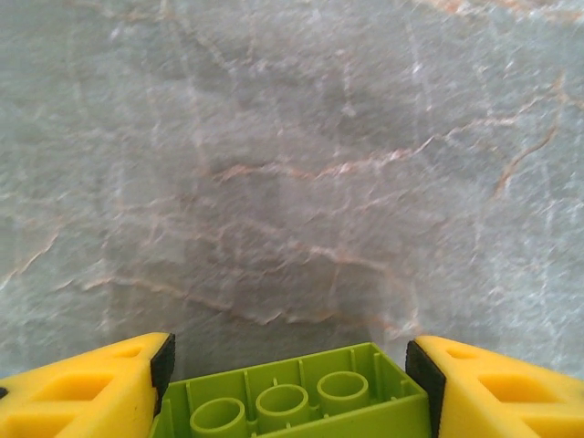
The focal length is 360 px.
distance from camera to the spot at (572, 314)? No need to be exact. Answer in a sentence. -> The distance from the camera to the spot at (572, 314) is 12 cm.
I want to know how far the spot at (572, 314) is from the spot at (354, 298). No need to be exact. Answer in a sentence. -> Taking depth into account, the spot at (572, 314) and the spot at (354, 298) are 8 cm apart.
Measure the spot at (165, 222) to the spot at (57, 284), straight line. No need to be exact. Answer in a sentence. -> Measured point to point, the spot at (165, 222) and the spot at (57, 284) are 3 cm apart.
Need depth of the spot at (354, 298) from the camera. No need to be exact. Answer in a sentence. -> Looking through the camera, the spot at (354, 298) is about 11 cm away.
Please estimate how far the spot at (142, 318) lies from the spot at (264, 181). No need to be exact. Answer in a sentence. -> A straight line from the spot at (142, 318) to the spot at (264, 181) would be 5 cm long.
At what distance from the camera does the spot at (264, 181) appear? No need to be exact. Answer in a sentence. -> The spot at (264, 181) has a depth from the camera of 10 cm.
